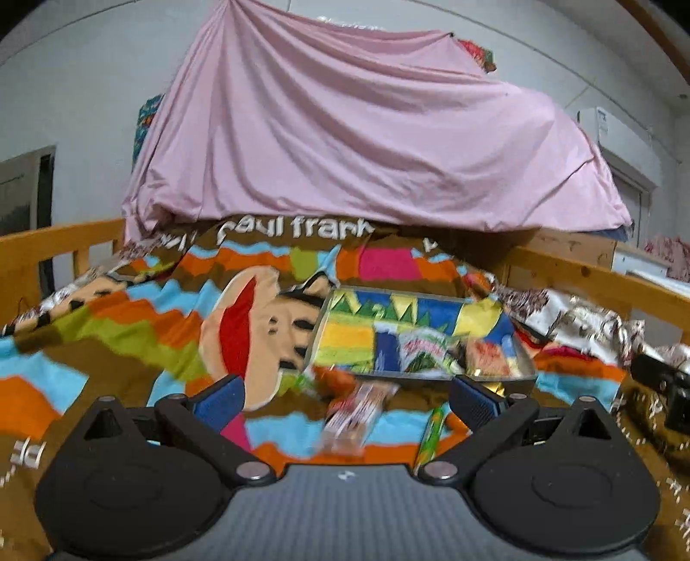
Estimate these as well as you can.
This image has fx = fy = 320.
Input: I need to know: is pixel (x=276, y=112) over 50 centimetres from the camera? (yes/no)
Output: yes
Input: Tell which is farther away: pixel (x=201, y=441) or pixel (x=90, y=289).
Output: pixel (x=90, y=289)
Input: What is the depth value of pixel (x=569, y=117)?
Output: 80.4 centimetres
